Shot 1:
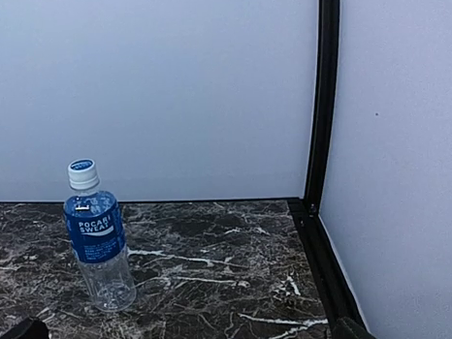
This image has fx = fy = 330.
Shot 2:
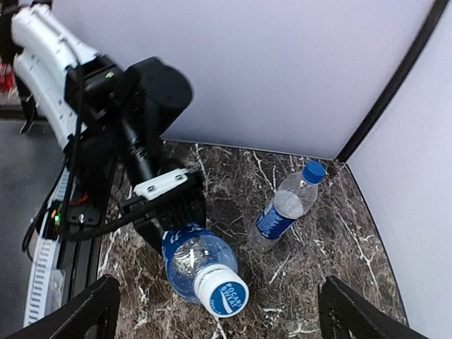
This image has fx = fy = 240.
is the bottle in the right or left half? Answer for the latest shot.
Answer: right
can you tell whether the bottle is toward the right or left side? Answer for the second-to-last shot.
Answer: left
